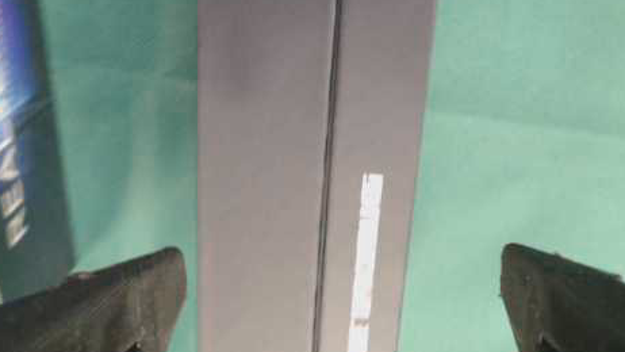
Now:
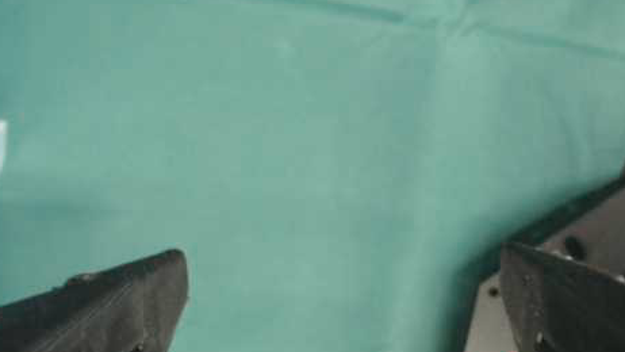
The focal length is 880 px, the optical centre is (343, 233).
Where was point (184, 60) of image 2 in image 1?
out of view
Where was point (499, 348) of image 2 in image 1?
out of view
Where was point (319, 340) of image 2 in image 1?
out of view
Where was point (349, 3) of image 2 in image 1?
out of view
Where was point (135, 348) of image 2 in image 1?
on the gripper
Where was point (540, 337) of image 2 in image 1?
on the gripper
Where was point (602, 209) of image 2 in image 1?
out of view
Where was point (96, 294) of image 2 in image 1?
on the gripper
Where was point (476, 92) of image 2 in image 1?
out of view
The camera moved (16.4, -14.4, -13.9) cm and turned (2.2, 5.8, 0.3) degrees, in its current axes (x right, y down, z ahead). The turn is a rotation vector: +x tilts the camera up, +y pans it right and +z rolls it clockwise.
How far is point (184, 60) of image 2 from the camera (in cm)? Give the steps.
Match in image 1: out of view, so can't triangulate
Estimated depth ≈ 37.1 cm
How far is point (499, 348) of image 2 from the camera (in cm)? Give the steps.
Match in image 1: out of view, so can't triangulate
Estimated depth ≈ 41.1 cm
